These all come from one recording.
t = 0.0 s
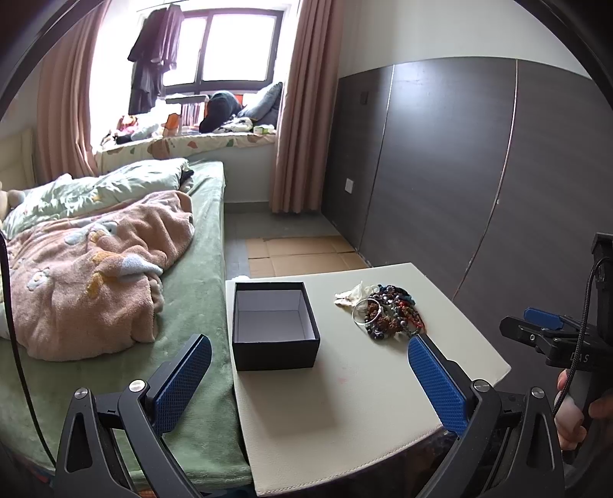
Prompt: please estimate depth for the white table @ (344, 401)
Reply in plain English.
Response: Somewhere near 0.253 meters.

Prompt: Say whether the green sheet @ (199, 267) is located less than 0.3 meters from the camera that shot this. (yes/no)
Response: No.

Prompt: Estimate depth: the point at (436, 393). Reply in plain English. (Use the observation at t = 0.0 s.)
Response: Its depth is about 0.076 meters.

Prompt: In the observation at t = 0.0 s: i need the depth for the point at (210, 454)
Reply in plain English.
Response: 0.173 meters from the camera.

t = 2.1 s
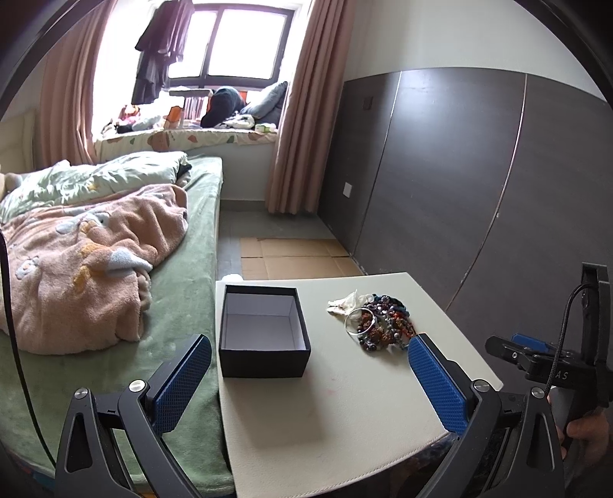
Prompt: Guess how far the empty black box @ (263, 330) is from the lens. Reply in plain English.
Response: Estimated at 0.331 meters.

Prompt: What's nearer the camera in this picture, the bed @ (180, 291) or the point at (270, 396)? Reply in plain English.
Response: The point at (270, 396) is closer.

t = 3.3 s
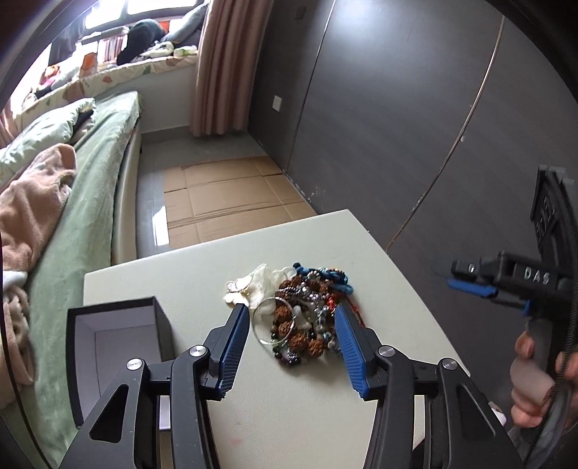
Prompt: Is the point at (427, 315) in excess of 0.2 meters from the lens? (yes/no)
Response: Yes.

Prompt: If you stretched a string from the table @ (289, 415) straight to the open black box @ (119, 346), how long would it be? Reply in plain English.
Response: I'd say 0.189 meters.

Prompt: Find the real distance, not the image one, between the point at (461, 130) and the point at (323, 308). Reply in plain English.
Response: It's about 0.581 meters.

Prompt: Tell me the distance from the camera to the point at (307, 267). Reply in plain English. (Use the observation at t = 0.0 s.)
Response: I'd estimate 1.287 meters.

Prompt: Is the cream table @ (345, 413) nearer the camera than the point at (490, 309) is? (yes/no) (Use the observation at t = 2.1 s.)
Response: Yes.

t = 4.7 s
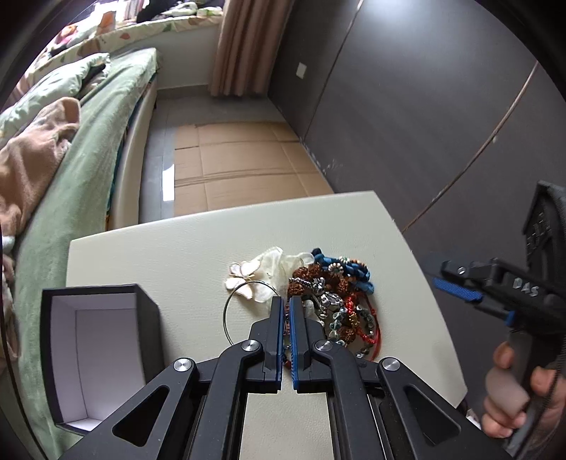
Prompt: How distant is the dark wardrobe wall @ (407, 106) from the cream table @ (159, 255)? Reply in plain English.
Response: Best guess: 0.746 meters.

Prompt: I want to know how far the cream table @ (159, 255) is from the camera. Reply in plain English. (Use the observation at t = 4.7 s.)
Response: Roughly 0.194 meters from the viewpoint.

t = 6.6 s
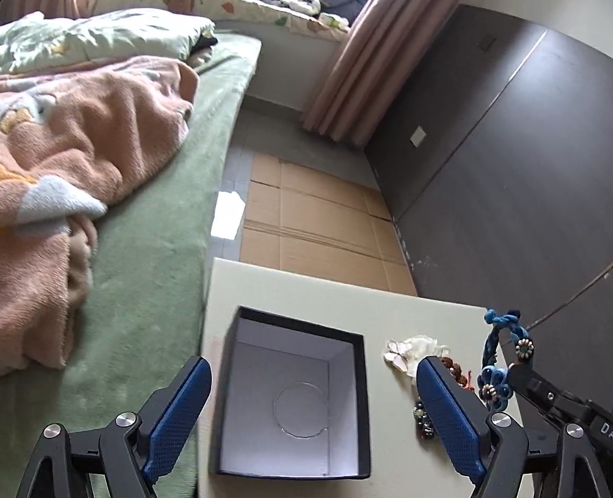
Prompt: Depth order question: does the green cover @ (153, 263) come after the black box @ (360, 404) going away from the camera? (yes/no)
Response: Yes.

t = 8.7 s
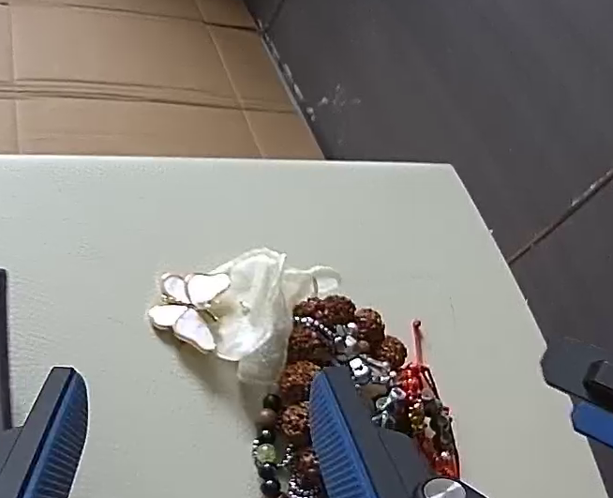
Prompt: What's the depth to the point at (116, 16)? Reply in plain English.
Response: Estimated at 1.036 meters.

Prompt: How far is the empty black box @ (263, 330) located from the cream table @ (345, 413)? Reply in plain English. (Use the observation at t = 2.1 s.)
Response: Roughly 0.164 meters in a straight line.

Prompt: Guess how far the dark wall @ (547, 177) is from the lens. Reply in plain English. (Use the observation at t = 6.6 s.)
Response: 0.620 meters, roughly.

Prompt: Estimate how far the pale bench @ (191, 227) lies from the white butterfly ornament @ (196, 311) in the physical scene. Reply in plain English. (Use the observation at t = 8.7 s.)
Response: About 0.048 meters, straight-line.

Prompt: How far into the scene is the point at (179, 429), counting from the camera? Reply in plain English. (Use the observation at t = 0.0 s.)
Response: The camera is 0.187 meters from the point at (179, 429).

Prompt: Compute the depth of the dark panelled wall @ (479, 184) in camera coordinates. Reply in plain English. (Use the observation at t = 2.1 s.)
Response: It's roughly 0.620 meters from the lens.

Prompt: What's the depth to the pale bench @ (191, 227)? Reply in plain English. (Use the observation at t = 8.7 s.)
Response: I'd say 0.271 meters.

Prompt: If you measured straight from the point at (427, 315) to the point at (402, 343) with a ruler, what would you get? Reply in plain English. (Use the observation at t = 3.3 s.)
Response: About 0.071 meters apart.

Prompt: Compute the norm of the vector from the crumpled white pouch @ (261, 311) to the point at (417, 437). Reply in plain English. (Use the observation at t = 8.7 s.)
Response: I get 0.089 meters.

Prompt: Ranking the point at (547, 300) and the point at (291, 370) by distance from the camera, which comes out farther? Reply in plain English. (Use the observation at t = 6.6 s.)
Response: The point at (547, 300) sits farther back.

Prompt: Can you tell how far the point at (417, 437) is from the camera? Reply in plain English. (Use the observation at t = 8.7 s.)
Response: The point at (417, 437) sits about 0.243 meters away.

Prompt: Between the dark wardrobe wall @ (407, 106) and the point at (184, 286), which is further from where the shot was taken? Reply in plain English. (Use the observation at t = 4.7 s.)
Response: The dark wardrobe wall @ (407, 106) is the farther one.

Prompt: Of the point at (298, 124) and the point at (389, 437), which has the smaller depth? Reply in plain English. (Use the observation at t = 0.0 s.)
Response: the point at (389, 437)

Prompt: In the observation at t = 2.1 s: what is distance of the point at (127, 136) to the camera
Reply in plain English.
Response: The camera is 1.160 meters from the point at (127, 136).

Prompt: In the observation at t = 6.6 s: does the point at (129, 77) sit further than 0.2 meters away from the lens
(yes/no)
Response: Yes.

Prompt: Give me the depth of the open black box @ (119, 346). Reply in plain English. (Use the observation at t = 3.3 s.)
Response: The camera is 0.165 meters from the open black box @ (119, 346).

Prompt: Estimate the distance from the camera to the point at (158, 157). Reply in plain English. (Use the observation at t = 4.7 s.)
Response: About 0.835 meters.

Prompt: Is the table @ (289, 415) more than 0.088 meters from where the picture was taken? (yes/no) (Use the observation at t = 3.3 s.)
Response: Yes.

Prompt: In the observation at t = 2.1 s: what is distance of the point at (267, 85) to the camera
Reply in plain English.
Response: 1.980 meters.

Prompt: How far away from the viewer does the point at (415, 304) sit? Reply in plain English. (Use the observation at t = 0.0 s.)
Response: Maybe 0.424 meters.

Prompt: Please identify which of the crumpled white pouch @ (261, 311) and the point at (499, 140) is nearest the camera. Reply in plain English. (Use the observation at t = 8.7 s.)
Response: The crumpled white pouch @ (261, 311) is closer to the camera.

